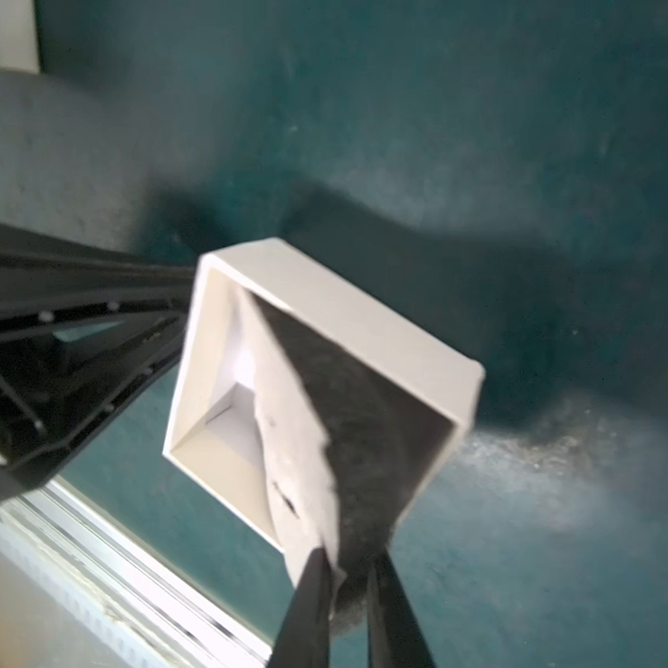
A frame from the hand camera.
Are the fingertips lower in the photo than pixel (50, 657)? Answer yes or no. No.
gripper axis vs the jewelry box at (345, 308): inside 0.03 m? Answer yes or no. No.
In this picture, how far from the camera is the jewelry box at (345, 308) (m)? Around 0.107 m.
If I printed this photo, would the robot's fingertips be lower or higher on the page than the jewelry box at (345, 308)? Lower.
